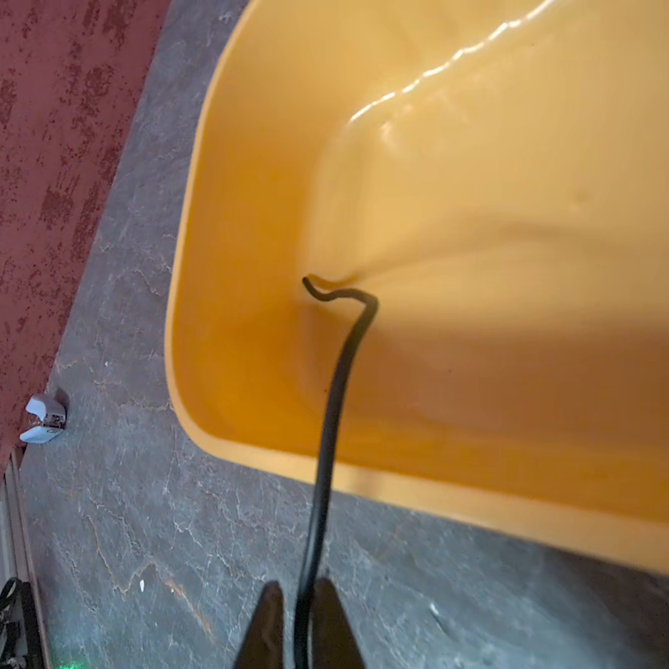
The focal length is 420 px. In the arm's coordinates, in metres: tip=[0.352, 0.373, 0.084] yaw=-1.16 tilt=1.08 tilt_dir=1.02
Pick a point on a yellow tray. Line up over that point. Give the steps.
Yellow tray: at (601, 186)
Where the gripper would land: (437, 581)
Gap right in the picture ≈ 0.068 m
Gap up in the picture ≈ 0.099 m
Picture right, in the arm's axes = (cos(yaw), sin(yaw)) = (cos(-1.16), sin(-1.16)) = (0.399, -0.917)
Picture up, in the arm's axes = (-sin(yaw), cos(yaw)) = (0.917, 0.399)
Move = gap right × picture right + gap up × picture up = 0.068 × (0.399, -0.917) + 0.099 × (0.917, 0.399) = (0.118, -0.023) m
Target = tip + move = (0.352, 0.373) + (0.118, -0.023) = (0.470, 0.350) m
Distance to move = √(0.118² + (-0.023)²) = 0.120 m
Lined up before the move (within 0.02 m)? 0.120 ≥ 0.02, so no
